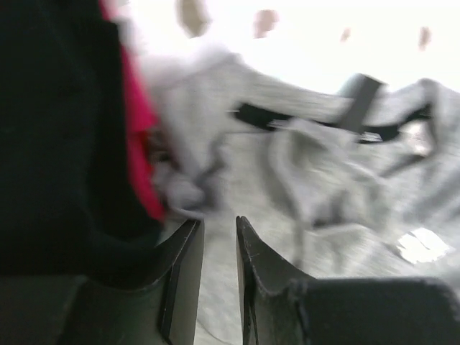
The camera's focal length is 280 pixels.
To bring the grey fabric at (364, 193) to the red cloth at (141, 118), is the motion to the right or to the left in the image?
Left.
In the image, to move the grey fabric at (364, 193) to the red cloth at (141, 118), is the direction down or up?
Up.
